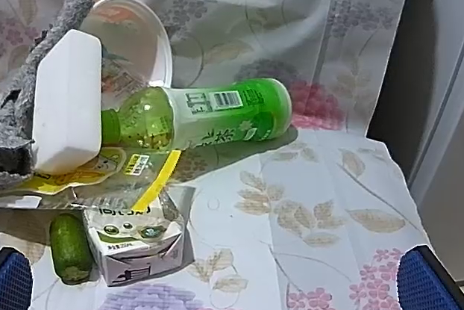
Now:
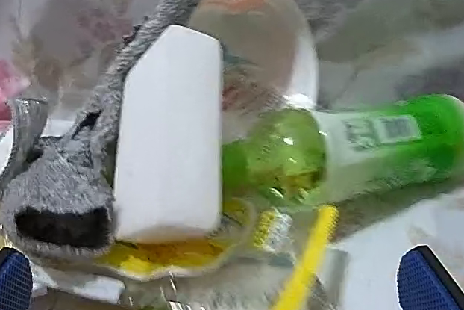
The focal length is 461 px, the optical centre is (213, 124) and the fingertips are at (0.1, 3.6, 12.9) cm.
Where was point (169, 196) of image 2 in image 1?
[71, 136]
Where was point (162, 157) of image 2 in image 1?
[65, 112]
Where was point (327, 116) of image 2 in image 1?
[175, 91]
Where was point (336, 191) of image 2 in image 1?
[179, 141]
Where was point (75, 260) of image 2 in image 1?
[8, 187]
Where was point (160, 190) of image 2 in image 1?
[64, 133]
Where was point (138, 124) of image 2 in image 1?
[48, 95]
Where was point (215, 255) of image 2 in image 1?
[100, 177]
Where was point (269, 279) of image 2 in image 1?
[135, 190]
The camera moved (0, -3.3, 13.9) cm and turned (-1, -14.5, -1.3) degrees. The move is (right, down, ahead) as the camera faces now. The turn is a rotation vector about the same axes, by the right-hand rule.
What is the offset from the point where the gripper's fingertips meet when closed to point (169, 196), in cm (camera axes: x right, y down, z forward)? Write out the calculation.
Same point in image 1: (71, 136)
Lens distortion: small
Without the rotation = (71, 136) rotated by (1, 14.5, 1.3) degrees = (192, 126)
Parallax in y = 126 - 196 = -70 px
Pixels from centre = 126 - 124 = 2 px
Depth = (focal length * move down - pixels from centre * move ahead) / parallax = (461 * (-3.3) - 2 * 13.9) / (-70) = (-1521.3 - 27.8) / (-70) = -1549.1 / (-70) = 22.1 cm
Right of the camera = (x - centre x) * depth / focal length = (169 - 213) * 22.1 / 461 = -2.1 cm
Down from the camera = (y - centre y) * depth / focal length = (196 - 124) * 22.1 / 461 = 3.5 cm
From the fingertips = (right, down, depth) - fingertips = (-2.1, 3.5, 22.1) - (0.1, 3.6, 12.9) = (-2.2, -0.1, 9.2) cm
Between the fingers? no
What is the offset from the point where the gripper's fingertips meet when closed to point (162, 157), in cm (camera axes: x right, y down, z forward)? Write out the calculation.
Same point in image 1: (65, 112)
Lens distortion: small
Without the rotation = (65, 112) rotated by (1, 14.5, 1.3) degrees = (187, 103)
Parallax in y = 103 - 157 = -54 px
Pixels from centre = 103 - 124 = -21 px
Depth = (focal length * move down - pixels from centre * move ahead) / parallax = (461 * (-3.3) - (-21) * 13.9) / (-54) = (-1521.3 - (-291.9)) / (-54) = -1229.4 / (-54) = 22.8 cm
Right of the camera = (x - centre x) * depth / focal length = (162 - 213) * 22.8 / 461 = -2.5 cm
Down from the camera = (y - centre y) * depth / focal length = (157 - 124) * 22.8 / 461 = 1.6 cm
From the fingertips = (right, down, depth) - fingertips = (-2.5, 1.6, 22.8) - (0.1, 3.6, 12.9) = (-2.6, -2.0, 9.9) cm
Between the fingers? no
